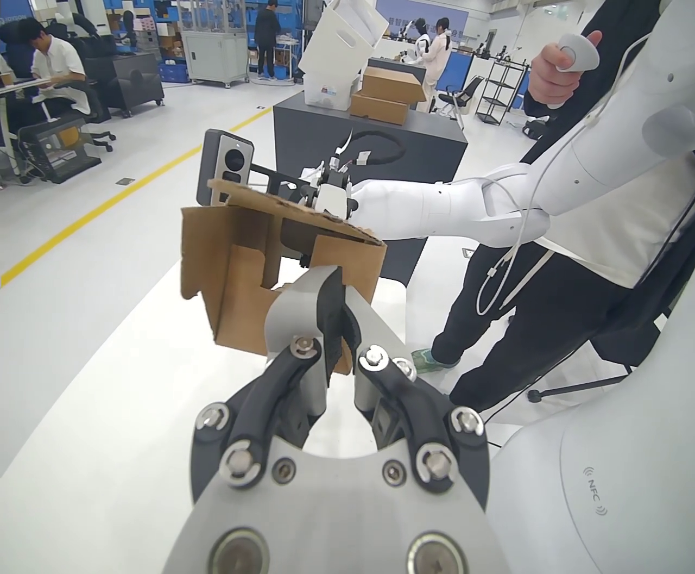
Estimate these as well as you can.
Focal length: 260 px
Q: The surface at column 179, row 205 vs the surface at column 71, row 457: is the first one farther from the camera?
A: Yes.
Q: is the surface at column 568, row 314 further away than 30 cm from cam
A: Yes.
Q: In this picture, how far from the camera is the surface at column 528, row 128, in cm? Tell me briefly.
A: The surface at column 528, row 128 lies at roughly 513 cm from the camera.
Q: Guess how far the surface at column 230, row 448 is from the lens. Give it in cm. Tell me briefly.
A: The surface at column 230, row 448 lies at roughly 6 cm from the camera.
